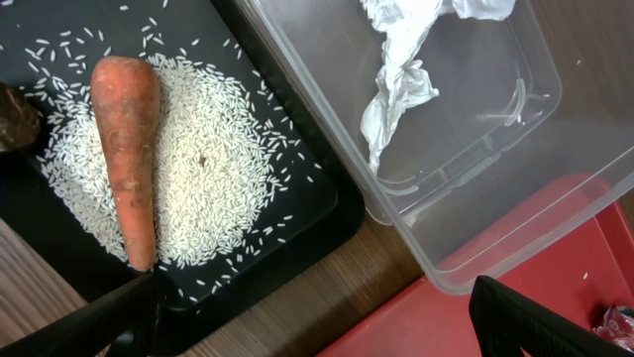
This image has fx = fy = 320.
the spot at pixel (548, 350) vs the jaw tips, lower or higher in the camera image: lower
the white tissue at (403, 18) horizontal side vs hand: right
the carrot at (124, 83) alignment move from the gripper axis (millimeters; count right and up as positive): -111, 40
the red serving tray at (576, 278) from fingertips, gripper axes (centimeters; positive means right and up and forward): 25.2, -15.0, 16.5
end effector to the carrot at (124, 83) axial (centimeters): 11.9
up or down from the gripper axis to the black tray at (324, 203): down
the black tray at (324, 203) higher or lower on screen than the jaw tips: higher
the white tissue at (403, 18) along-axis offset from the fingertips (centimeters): 15.7
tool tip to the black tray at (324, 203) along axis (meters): 0.151
